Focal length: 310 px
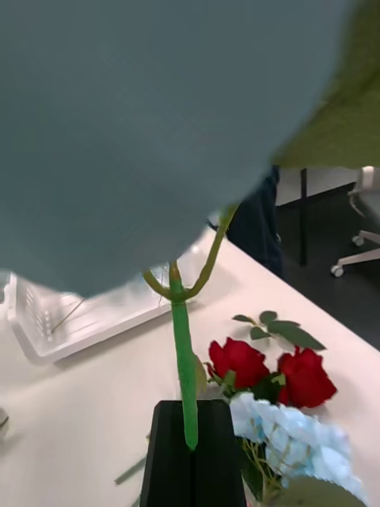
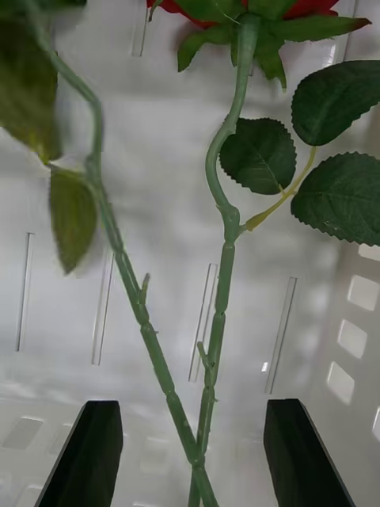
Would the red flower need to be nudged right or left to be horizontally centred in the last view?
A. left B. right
A. left

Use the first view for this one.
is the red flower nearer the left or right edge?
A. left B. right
B. right

